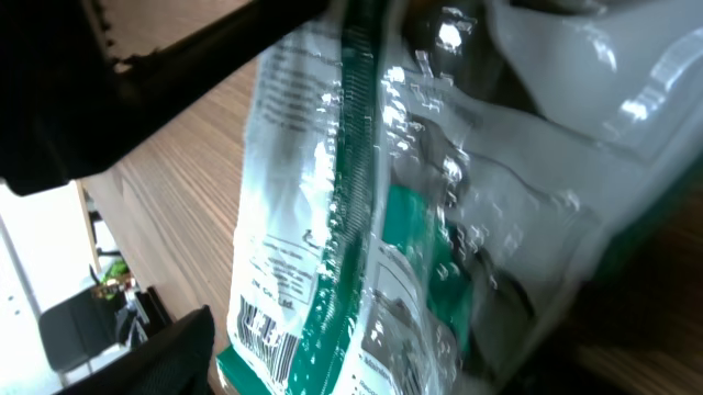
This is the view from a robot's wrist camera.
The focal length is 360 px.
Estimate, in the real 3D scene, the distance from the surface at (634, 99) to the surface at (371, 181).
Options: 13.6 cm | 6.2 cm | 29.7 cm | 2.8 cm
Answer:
6.2 cm
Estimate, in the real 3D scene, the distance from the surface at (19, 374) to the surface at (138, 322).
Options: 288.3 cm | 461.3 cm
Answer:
288.3 cm
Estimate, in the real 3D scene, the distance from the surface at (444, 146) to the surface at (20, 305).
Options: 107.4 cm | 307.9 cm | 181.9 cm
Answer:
307.9 cm
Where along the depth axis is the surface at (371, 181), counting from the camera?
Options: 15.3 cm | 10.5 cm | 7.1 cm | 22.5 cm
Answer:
10.5 cm
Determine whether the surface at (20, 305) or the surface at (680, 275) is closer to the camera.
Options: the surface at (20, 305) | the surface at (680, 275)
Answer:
the surface at (680, 275)
